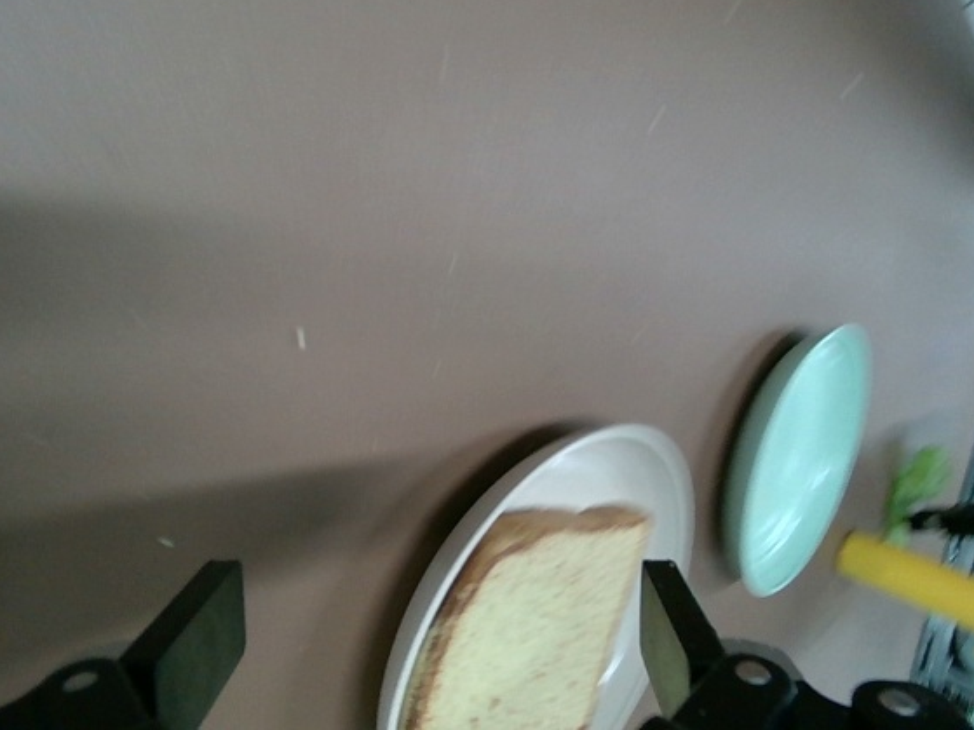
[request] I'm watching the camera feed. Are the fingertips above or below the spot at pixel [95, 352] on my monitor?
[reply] below
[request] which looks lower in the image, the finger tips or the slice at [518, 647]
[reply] the slice at [518, 647]
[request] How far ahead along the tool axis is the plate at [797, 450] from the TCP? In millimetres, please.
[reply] around 356 millimetres
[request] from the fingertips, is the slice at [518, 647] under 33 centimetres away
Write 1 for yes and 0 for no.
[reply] 1
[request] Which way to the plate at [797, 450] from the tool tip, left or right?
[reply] right
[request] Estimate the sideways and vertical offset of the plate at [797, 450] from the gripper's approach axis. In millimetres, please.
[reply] 252 millimetres right; 71 millimetres down
